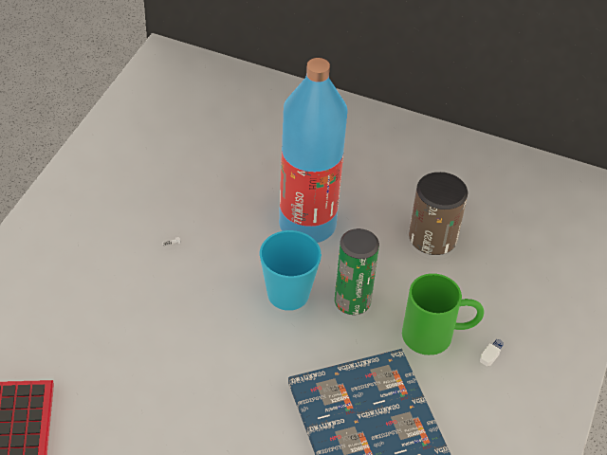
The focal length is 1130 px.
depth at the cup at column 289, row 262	1.62m.
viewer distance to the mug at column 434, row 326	1.51m.
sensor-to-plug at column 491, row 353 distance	1.55m.
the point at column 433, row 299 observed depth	1.57m.
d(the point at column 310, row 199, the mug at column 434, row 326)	0.26m.
